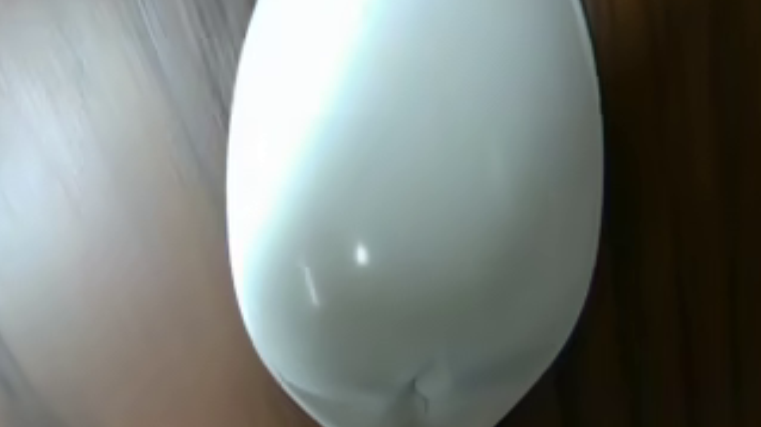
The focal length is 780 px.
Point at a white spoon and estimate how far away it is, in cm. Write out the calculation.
Position in the image: (413, 151)
Edge pixels: (230, 243), (595, 243)
Span in the image = 595 − 230 = 365 px
True span ≈ 3.7 cm
Depth = focal length × true span / span in the image = 780 × 3.7 / 365 = 7.9 cm
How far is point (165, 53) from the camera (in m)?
0.073
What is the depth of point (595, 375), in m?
0.090
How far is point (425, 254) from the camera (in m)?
0.076
